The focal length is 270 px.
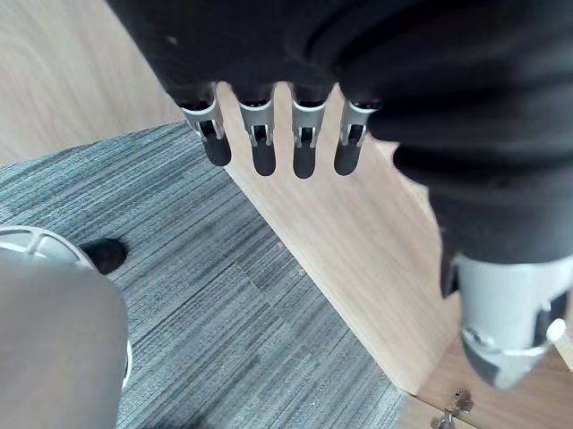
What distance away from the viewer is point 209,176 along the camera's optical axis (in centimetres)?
61.5

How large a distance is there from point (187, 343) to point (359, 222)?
45.9 centimetres

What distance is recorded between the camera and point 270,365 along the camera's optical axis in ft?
1.929

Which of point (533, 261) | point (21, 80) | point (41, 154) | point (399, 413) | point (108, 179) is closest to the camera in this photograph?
point (533, 261)

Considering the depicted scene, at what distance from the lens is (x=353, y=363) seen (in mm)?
668

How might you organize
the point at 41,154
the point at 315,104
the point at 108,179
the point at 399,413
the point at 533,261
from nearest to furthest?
the point at 533,261
the point at 315,104
the point at 41,154
the point at 108,179
the point at 399,413

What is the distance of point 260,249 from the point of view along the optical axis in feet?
2.066

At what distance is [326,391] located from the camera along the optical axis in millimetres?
627

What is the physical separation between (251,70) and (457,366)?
2.528ft

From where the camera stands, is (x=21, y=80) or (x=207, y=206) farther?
(x=207, y=206)

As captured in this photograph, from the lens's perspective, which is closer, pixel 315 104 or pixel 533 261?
pixel 533 261

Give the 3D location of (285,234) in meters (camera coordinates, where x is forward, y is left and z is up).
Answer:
(0.621, 0.022, -0.026)

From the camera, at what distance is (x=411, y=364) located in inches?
25.76

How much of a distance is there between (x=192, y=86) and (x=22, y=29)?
1.106 feet

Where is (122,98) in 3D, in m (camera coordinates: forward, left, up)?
(0.419, 0.266, 0.192)

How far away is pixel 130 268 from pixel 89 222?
11.3 cm

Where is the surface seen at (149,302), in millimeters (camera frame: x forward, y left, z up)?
(523, 280, -152)

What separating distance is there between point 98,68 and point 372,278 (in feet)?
2.072

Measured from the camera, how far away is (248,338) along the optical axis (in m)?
0.581

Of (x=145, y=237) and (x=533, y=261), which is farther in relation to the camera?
(x=145, y=237)

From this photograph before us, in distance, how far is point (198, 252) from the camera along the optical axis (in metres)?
0.574

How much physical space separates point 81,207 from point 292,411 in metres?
0.592

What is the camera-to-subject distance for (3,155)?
40.7 centimetres
